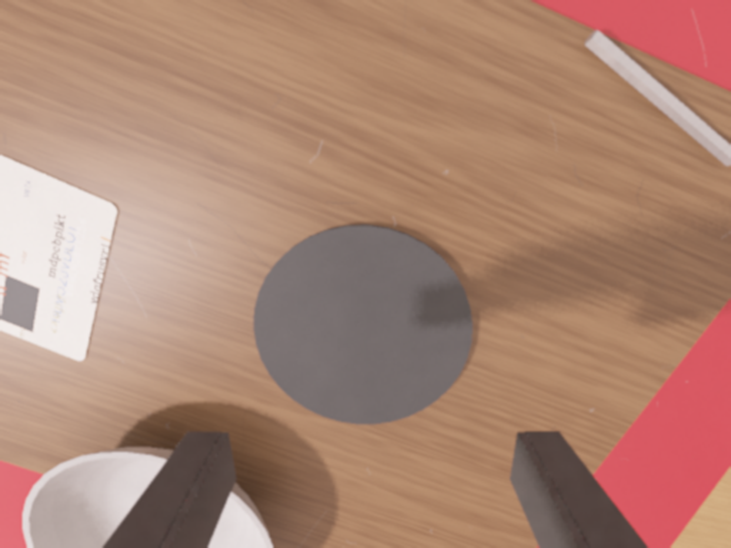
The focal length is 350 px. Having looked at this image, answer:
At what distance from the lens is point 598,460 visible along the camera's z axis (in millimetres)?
183

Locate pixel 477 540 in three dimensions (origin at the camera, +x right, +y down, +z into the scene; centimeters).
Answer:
(6.5, 15.4, 20.4)

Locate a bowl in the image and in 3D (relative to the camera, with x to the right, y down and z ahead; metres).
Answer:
(106, 497), at (-0.146, 0.126, 0.200)

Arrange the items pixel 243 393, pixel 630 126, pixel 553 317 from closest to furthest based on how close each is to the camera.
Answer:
1. pixel 630 126
2. pixel 553 317
3. pixel 243 393

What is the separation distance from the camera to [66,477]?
0.579ft

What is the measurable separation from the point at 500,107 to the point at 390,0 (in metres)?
0.06

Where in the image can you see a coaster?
[363,324]

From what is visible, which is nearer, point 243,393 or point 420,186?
point 420,186

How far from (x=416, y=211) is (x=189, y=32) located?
0.11 meters

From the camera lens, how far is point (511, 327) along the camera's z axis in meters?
0.16

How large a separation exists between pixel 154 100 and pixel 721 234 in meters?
0.24

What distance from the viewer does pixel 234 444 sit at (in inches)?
7.55

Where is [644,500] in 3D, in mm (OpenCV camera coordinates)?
(152, 123, 193)

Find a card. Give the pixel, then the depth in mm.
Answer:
(50,259), 163 mm

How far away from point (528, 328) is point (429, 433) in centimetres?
7.4

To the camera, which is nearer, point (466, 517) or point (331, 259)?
point (331, 259)

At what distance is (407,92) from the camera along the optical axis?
0.14 meters

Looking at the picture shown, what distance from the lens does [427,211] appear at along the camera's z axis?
0.15m

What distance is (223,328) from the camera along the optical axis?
0.17 m

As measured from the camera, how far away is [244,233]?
156 millimetres
